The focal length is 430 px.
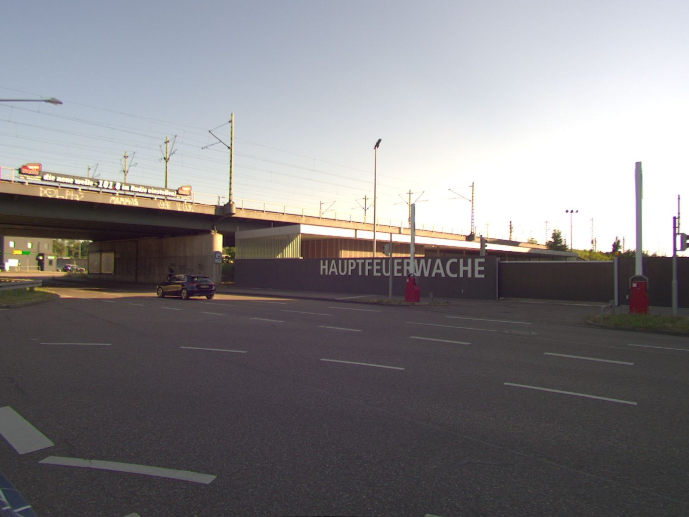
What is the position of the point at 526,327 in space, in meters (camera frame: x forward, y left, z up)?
(13.57, -5.65, -2.07)

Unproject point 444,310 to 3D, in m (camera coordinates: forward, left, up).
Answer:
(19.28, -4.43, -2.27)

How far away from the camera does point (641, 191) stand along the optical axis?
16.0 meters

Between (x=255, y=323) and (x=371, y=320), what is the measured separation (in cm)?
415

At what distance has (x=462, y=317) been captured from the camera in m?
16.7

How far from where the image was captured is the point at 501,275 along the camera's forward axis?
23662 mm

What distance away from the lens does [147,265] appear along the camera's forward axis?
45.8 meters

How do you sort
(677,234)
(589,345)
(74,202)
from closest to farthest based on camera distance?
(589,345) → (677,234) → (74,202)

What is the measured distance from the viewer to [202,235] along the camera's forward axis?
44.3 meters

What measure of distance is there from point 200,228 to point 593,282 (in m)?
31.3

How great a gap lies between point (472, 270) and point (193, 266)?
88.9 feet

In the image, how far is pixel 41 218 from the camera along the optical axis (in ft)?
100

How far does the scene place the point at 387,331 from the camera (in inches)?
464

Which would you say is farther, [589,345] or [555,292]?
[555,292]

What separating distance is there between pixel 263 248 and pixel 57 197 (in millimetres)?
15113

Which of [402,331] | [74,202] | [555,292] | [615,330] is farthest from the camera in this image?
[74,202]

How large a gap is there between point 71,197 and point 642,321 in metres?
33.7

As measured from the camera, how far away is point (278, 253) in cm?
3420

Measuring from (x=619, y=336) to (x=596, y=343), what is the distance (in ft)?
7.03

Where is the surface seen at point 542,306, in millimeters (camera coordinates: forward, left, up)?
(20509, -9275, -2178)

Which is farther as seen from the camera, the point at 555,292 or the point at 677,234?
the point at 555,292

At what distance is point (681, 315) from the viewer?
15.5 m

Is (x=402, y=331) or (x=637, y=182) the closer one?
(x=402, y=331)
